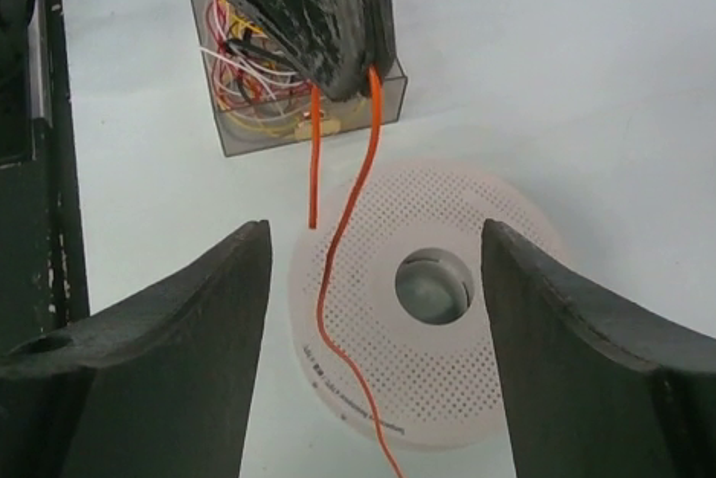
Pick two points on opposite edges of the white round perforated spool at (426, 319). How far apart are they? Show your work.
True span ~ 19.6 cm
Edges: (387, 434), (477, 171)
Apparent span = sqrt((477 - 387)**2 + (434 - 171)**2) = 278 px
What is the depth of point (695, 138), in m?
0.571
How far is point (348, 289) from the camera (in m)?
0.399
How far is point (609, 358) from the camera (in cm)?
6.7
